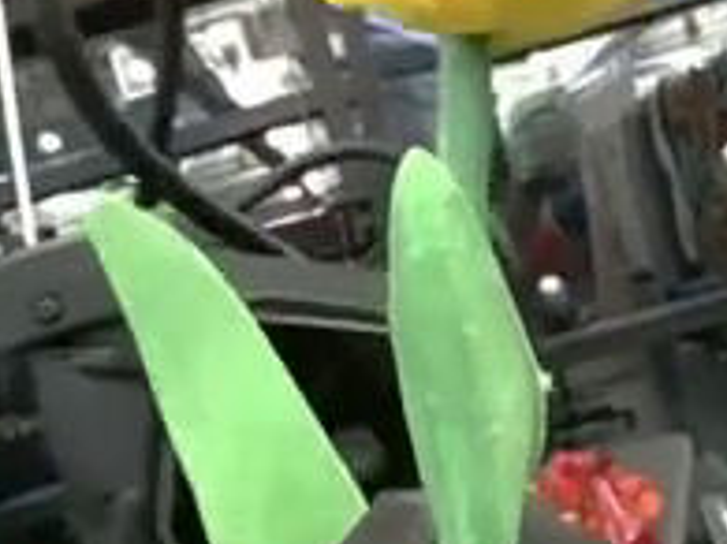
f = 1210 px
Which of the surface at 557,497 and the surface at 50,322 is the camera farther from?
surface at 557,497

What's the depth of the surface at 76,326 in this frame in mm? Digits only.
250

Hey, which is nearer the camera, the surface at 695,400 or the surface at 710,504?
surface at 710,504

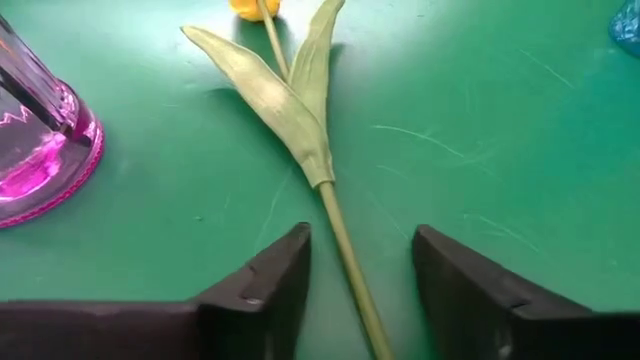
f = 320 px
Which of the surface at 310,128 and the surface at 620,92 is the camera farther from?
surface at 620,92

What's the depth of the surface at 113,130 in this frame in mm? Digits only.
135

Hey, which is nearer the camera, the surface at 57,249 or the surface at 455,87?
surface at 57,249

